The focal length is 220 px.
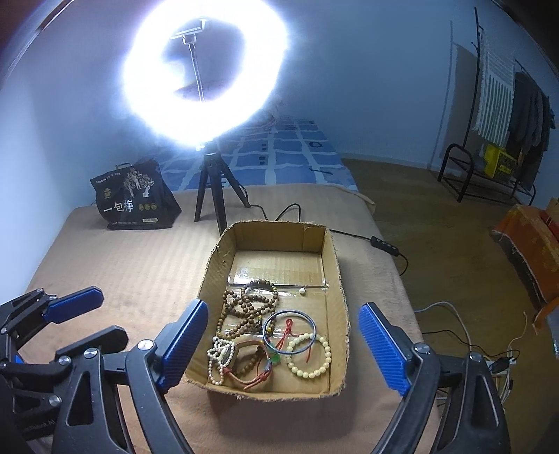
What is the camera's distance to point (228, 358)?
22.3cm

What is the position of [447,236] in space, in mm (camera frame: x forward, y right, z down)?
(926, 918, -33)

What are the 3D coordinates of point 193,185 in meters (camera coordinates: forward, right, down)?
(0.630, -0.280, -0.183)

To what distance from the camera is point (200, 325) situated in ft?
0.327

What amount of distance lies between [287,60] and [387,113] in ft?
2.846

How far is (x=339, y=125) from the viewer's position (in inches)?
56.88

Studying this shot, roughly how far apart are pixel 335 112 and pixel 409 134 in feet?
2.228

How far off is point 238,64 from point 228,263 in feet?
1.052

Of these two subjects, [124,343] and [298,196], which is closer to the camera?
[124,343]

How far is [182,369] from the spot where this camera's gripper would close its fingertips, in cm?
7.3

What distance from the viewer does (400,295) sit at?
32.9cm

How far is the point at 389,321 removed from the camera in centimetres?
28.8

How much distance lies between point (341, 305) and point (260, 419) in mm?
176

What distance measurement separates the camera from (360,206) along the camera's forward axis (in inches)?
20.44

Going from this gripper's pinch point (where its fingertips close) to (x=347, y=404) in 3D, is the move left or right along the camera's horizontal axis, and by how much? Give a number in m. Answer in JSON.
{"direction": "right", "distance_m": 0.082}

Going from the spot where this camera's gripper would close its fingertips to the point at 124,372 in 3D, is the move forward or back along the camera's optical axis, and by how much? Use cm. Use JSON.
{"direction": "back", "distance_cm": 7.3}

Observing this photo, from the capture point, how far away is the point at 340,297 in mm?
259

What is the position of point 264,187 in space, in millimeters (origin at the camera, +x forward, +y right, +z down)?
(572, -45, -150)

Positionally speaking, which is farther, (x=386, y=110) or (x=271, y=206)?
(x=386, y=110)

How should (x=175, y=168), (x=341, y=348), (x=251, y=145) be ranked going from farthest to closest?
1. (x=251, y=145)
2. (x=175, y=168)
3. (x=341, y=348)

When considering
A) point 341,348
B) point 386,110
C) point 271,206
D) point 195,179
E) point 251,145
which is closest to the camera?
point 341,348

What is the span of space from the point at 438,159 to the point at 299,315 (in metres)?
2.094

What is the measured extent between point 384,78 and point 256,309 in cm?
176.6

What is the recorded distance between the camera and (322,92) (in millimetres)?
1269

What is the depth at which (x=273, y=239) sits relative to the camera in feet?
1.229

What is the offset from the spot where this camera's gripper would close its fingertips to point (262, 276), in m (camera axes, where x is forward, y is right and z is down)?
(0.215, -0.032, 0.018)

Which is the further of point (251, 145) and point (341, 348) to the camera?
point (251, 145)
